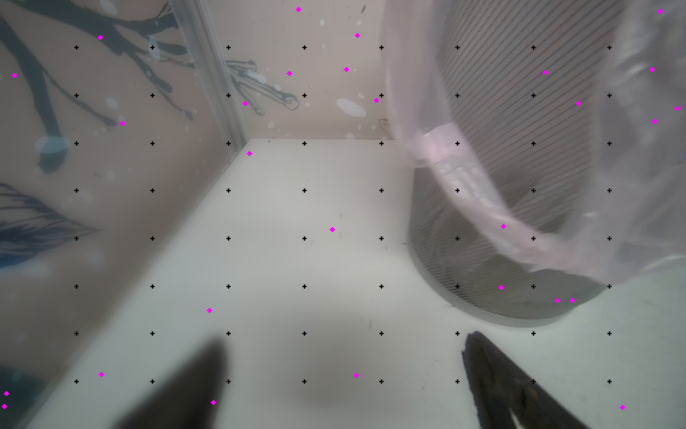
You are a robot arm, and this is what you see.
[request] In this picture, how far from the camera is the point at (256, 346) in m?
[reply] 0.237 metres
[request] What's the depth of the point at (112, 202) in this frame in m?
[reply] 0.326 metres
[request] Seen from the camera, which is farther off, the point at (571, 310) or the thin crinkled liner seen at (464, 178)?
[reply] the point at (571, 310)
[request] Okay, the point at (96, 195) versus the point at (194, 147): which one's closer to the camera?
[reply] the point at (96, 195)
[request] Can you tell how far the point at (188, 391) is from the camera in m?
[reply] 0.075 metres
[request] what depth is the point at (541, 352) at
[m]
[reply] 0.218 metres
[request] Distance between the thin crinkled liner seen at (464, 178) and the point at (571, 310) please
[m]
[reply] 0.224 metres
